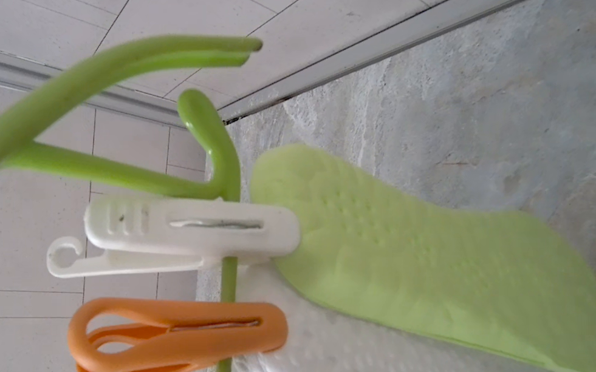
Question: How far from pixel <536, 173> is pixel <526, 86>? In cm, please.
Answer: around 6 centimeters

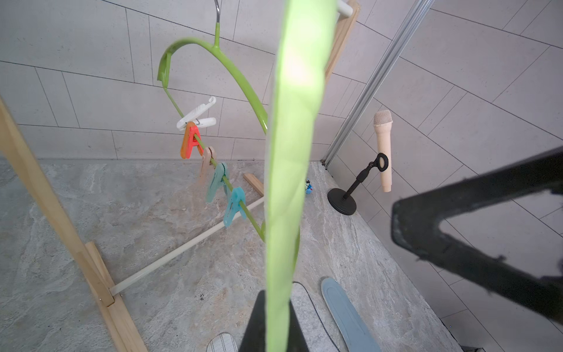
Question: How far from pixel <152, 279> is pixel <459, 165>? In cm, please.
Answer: around 80 centimeters

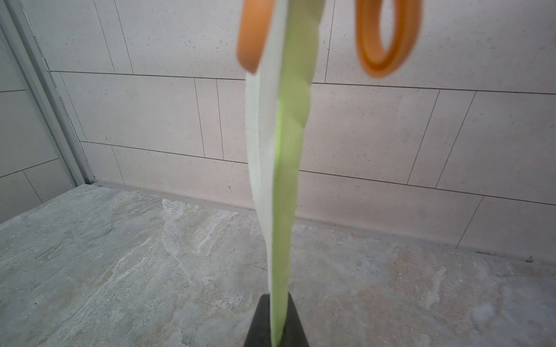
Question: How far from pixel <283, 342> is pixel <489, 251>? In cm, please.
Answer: around 40 centimeters

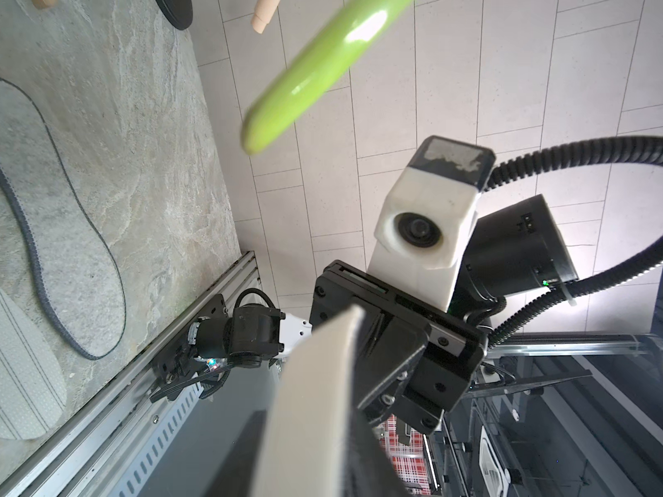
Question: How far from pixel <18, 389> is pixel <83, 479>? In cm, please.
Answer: around 11 centimeters

